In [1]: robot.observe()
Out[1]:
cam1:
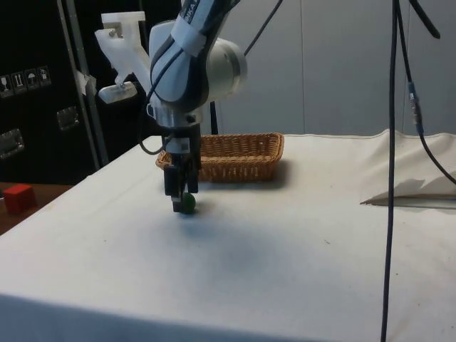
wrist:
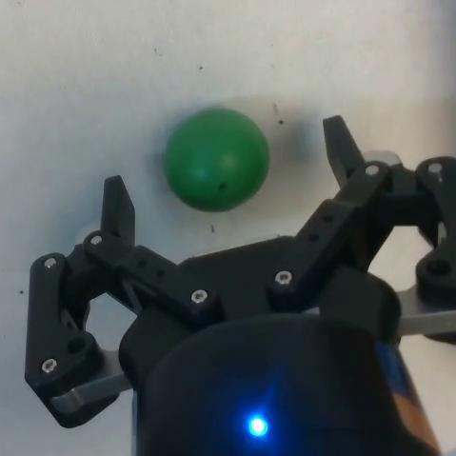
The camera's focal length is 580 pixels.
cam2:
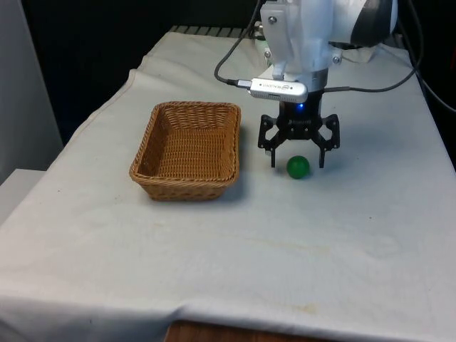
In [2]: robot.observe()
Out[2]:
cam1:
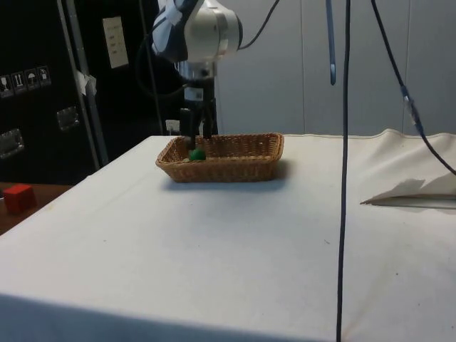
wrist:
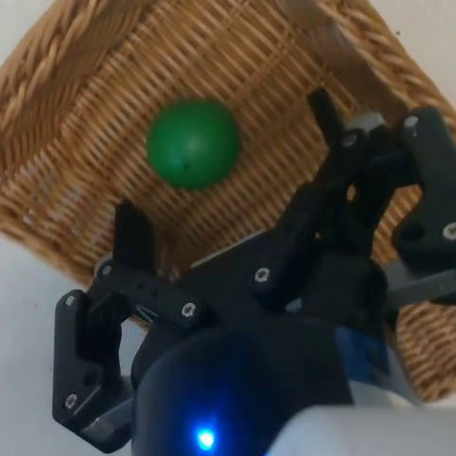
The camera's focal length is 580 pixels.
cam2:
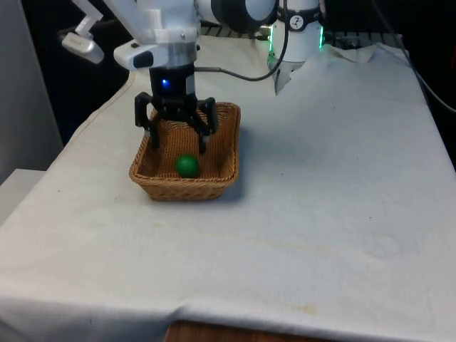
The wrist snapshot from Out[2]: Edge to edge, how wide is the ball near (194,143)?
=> 1.8 inches
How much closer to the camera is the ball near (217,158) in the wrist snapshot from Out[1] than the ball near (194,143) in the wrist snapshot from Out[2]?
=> 1.6 inches
